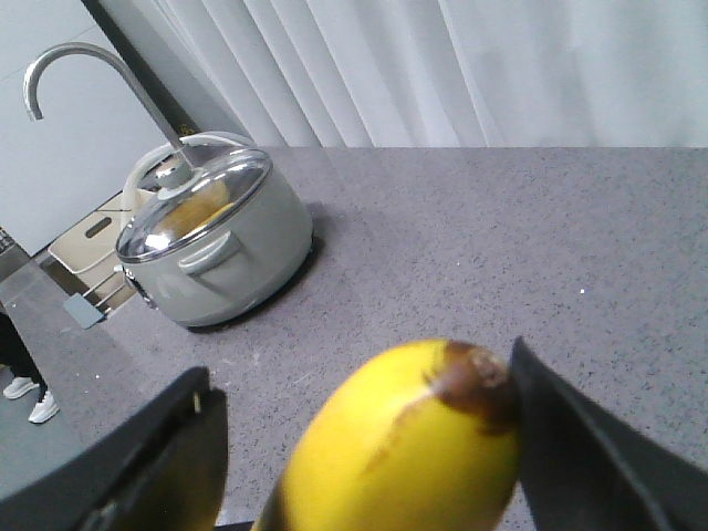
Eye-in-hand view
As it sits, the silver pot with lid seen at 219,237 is 178 mm tall.
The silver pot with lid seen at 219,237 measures 232 mm across.
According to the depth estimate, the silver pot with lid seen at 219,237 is 634 mm from the camera.
